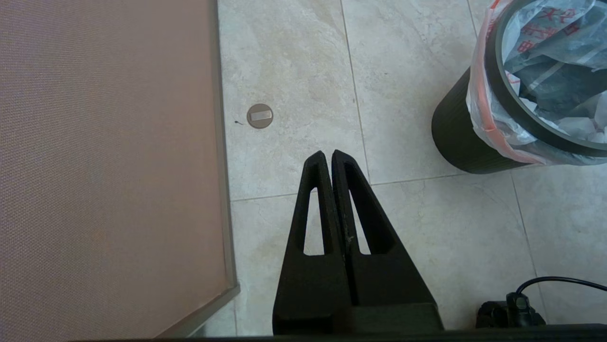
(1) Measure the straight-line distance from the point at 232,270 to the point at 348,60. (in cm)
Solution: 53.3 cm.
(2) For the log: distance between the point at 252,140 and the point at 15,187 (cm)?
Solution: 45.7 cm.
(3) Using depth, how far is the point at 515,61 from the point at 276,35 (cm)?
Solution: 49.8 cm.
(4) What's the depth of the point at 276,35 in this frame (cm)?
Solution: 73.5 cm.
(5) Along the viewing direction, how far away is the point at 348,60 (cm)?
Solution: 71.8 cm.
